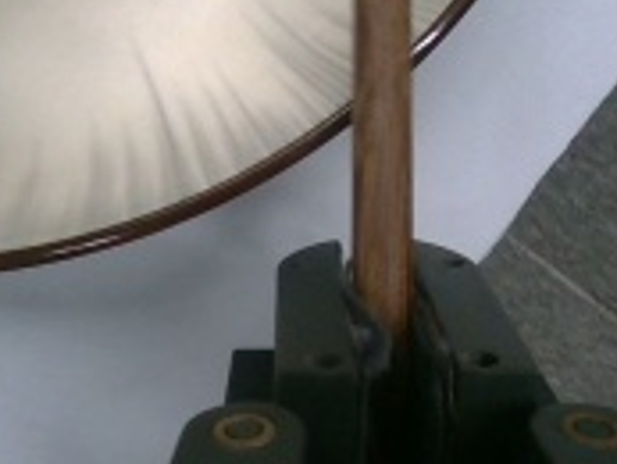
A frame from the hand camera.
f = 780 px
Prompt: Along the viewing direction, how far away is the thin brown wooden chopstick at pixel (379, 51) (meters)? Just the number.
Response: 0.092

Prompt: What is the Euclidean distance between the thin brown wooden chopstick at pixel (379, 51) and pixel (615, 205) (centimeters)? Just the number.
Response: 75.4

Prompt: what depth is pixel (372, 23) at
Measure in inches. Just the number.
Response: 3.6

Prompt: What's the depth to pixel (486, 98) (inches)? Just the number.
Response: 5.3

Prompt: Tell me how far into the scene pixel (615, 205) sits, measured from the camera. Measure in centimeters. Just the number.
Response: 78.3

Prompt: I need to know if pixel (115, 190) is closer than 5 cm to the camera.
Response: No

